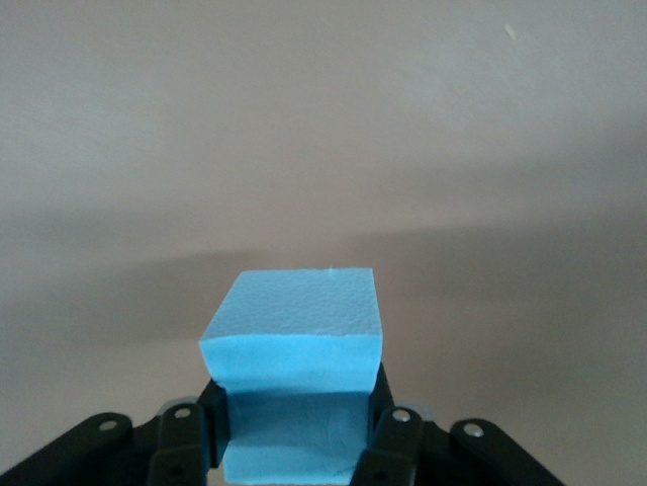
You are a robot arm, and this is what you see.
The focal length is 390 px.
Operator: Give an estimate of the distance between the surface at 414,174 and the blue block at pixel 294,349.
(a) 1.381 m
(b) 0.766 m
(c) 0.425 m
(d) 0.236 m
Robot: d
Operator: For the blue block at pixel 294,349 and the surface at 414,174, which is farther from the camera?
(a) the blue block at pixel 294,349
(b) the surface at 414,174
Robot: b
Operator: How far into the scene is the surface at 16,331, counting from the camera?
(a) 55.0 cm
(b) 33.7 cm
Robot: b
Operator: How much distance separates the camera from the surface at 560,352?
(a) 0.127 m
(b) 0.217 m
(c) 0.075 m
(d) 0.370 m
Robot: d
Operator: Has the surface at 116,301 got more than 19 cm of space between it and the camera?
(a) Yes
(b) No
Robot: a
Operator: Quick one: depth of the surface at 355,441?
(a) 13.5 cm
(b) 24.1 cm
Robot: a
